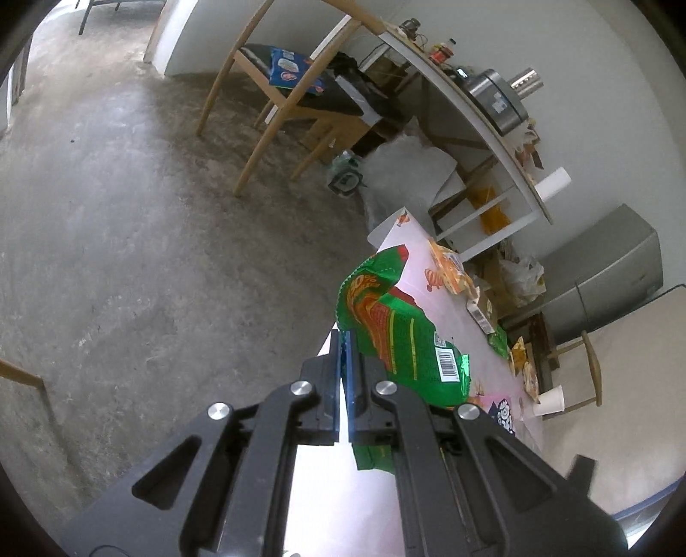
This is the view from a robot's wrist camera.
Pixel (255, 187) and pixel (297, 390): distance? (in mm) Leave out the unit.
936

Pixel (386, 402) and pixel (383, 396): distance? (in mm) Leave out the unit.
2

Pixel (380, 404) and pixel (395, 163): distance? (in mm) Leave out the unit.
1390

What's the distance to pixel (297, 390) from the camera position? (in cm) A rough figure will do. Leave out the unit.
8

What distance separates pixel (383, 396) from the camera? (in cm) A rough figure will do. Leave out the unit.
8

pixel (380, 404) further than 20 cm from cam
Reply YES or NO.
NO

